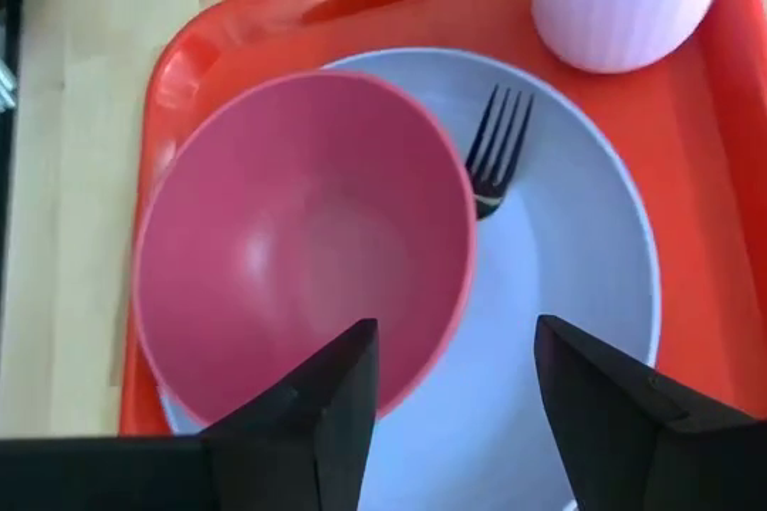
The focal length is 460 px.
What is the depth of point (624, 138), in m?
0.231
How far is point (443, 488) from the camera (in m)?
0.211
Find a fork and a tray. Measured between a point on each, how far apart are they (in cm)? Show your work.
Fork: at (490, 178), depth ≈ 23.3 cm
Tray: at (692, 115), depth ≈ 22.4 cm
Offset in the image plane ≈ 10.2 cm
Depth offset = 23.3 − 22.4 = 0.9 cm
Straight-line distance = √(offset in the image plane² + depth offset²) = √(10.2² + 0.9²) = 10.2 cm
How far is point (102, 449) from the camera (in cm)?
3.4
